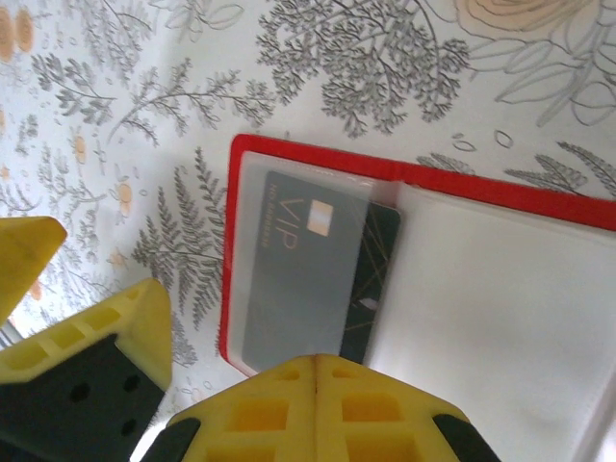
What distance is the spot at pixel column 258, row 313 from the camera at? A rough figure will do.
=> 7 inches.
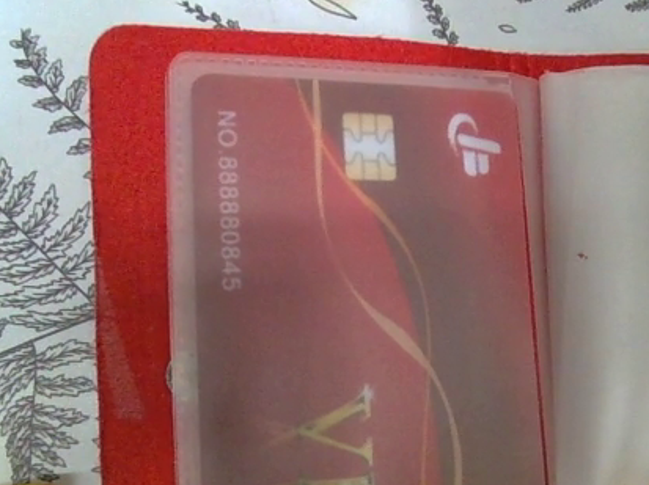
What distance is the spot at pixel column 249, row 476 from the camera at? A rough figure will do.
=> 3 inches.
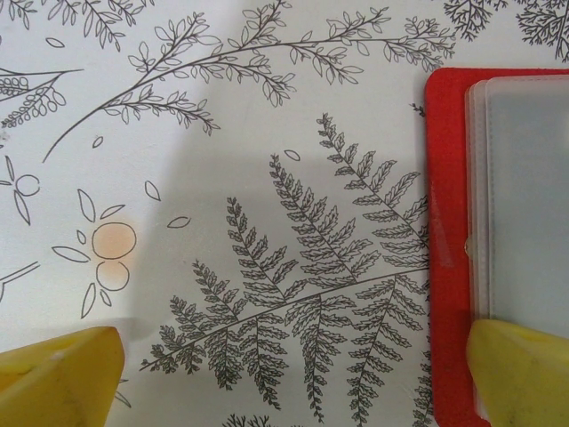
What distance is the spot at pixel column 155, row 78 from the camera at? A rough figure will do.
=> 4 inches.
